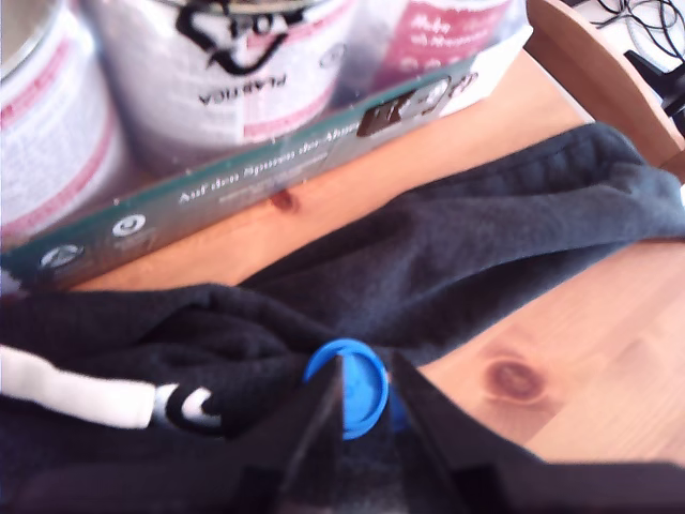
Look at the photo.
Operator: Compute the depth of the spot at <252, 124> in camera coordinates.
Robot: 17.8 centimetres
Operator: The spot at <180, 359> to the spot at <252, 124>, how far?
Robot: 8.7 centimetres
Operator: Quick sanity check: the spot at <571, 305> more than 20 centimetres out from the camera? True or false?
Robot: True
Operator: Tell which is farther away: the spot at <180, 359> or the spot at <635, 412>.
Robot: The spot at <635, 412>
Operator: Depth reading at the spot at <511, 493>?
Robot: 5.3 centimetres
